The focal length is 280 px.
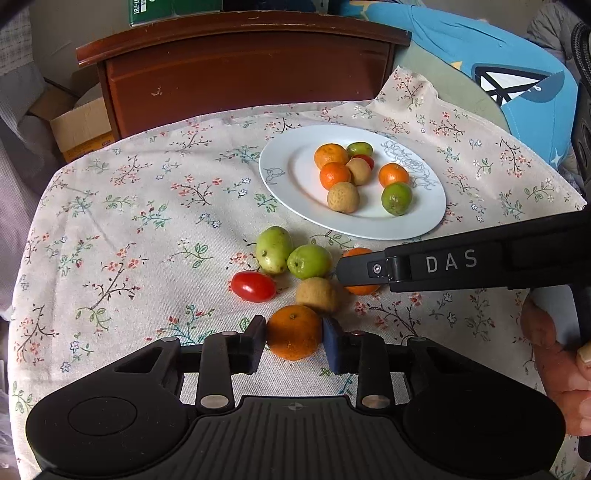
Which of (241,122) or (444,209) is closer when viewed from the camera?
(444,209)

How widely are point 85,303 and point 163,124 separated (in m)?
0.263

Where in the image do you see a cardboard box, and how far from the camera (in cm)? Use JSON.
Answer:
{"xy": [81, 126], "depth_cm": 33.2}

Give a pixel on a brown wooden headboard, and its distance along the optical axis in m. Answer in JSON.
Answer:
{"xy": [244, 74], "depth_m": 0.313}

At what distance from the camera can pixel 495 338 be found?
17.2 cm

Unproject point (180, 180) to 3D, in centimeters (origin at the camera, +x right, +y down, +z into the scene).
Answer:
(-12.4, -7.9, 26.8)

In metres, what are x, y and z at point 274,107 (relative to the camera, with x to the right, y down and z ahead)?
(-0.033, -0.219, 0.369)

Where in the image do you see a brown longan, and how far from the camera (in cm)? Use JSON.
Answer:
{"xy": [318, 295], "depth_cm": 17.1}

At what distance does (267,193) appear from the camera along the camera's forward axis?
10.21 inches

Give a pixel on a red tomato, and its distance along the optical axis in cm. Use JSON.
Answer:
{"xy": [253, 286], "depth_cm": 17.8}

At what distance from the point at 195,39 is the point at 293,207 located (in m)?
0.254

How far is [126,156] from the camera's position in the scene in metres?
0.292

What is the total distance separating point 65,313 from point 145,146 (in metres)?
0.241

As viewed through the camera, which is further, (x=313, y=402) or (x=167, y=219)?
(x=167, y=219)

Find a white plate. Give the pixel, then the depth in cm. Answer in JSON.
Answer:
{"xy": [281, 174], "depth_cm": 26.2}

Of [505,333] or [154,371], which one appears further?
[505,333]

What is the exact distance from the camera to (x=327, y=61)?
338 mm

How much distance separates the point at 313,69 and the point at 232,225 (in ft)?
0.940

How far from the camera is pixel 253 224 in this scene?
0.764 feet

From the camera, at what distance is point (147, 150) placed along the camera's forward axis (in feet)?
0.989

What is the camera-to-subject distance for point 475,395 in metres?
0.053

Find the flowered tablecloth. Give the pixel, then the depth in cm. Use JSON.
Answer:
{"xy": [129, 222], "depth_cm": 22.7}

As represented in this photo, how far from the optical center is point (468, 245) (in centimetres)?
7.6
